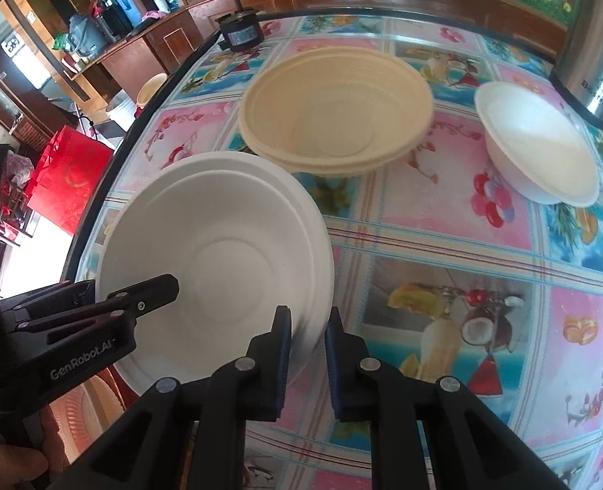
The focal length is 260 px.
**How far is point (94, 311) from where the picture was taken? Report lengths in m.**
0.092

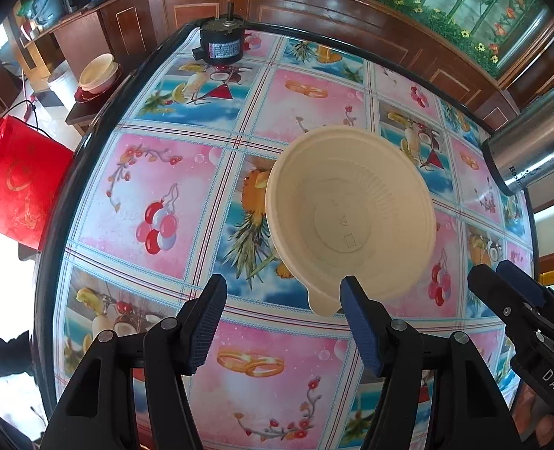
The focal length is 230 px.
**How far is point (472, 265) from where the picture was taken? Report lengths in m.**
0.213

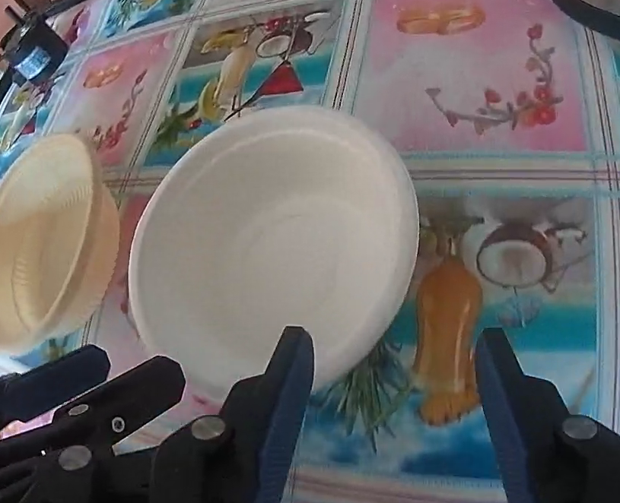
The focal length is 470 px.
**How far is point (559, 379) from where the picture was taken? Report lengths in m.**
0.164

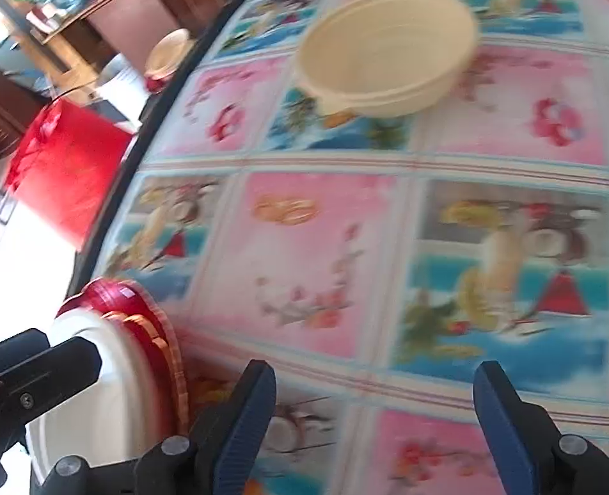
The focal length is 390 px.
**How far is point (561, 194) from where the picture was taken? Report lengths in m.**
0.205

